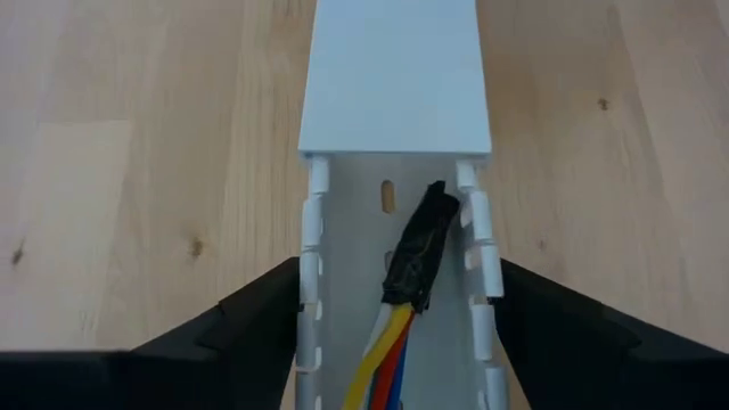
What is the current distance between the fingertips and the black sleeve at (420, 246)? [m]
0.010m
